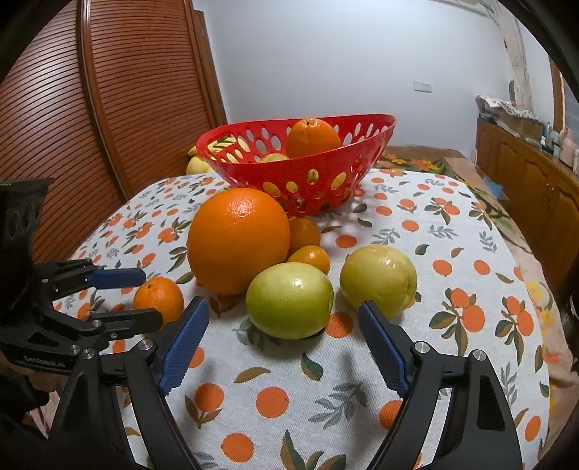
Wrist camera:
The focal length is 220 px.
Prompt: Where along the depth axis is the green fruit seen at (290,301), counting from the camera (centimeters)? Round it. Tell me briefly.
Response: Depth: 12 centimetres.

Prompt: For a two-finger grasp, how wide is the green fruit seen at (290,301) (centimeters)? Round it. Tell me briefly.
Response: 6 centimetres

